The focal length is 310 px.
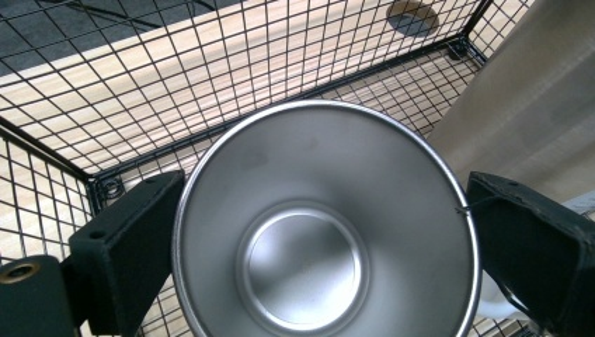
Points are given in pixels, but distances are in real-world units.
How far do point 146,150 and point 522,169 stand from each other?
0.732ft

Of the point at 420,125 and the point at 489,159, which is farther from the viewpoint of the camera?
the point at 420,125

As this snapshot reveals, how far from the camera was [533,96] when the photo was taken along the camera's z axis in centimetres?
11.3

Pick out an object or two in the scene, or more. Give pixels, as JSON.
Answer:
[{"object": "wire basket", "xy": [142, 84]}]

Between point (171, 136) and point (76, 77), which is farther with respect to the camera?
point (76, 77)

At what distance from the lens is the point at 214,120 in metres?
0.229

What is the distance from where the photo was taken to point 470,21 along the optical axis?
24.6 centimetres

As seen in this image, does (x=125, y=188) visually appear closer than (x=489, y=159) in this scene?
No

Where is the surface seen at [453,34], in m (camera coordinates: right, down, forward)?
(0.134, -0.115, 0.259)

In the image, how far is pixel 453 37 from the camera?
0.849 feet

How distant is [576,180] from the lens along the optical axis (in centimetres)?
12.1

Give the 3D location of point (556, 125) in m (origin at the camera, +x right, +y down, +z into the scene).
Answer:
(0.095, -0.016, 0.111)

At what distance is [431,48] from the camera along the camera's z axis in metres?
0.254

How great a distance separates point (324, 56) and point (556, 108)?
0.180 metres

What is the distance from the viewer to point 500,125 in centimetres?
13.1

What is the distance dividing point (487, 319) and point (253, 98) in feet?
0.700

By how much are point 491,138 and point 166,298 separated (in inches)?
7.54

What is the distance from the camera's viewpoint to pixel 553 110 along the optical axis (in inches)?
4.31
